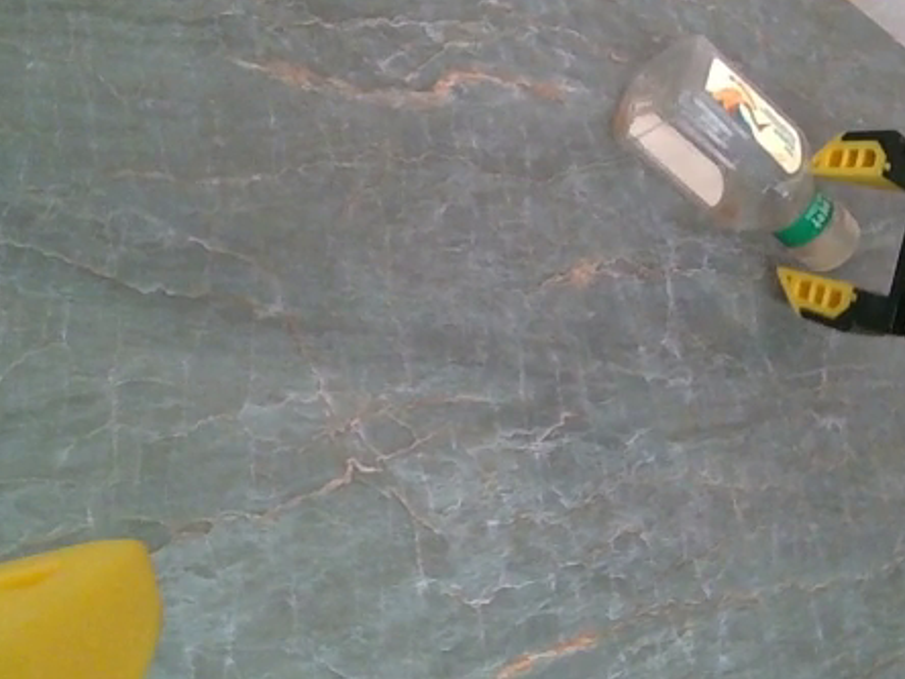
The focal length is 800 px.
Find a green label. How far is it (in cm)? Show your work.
Pixel: (806, 227)
Edge pixels: (784, 244), (831, 202)
Span in pixels = √((831 - 784)² + (244 - 202)²) = 63 px
Actual span ≈ 3.6 cm
Distance = focal length · actual span / span in pixels = 800 · 3.6 / 63 = 45.7 cm
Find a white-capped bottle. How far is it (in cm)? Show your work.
Pixel: (698, 121)
Edge pixels: (703, 206), (787, 117)
Span in pixels = √((787 - 703)² + (206 - 117)²) = 122 px
Actual span ≈ 6.6 cm
Distance = focal length · actual span / span in pixels = 800 · 6.6 / 122 = 43.3 cm
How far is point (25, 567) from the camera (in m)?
0.084
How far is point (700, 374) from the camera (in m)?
0.433
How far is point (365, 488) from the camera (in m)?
0.306
